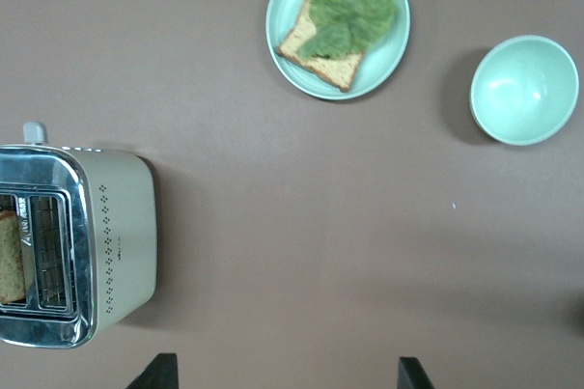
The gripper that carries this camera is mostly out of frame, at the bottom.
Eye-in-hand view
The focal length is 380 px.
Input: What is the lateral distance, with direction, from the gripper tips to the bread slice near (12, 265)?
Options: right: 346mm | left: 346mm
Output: left: 346mm
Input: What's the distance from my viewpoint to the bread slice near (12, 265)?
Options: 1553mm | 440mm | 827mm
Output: 440mm
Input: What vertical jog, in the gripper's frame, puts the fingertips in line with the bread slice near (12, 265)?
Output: Up: 2mm
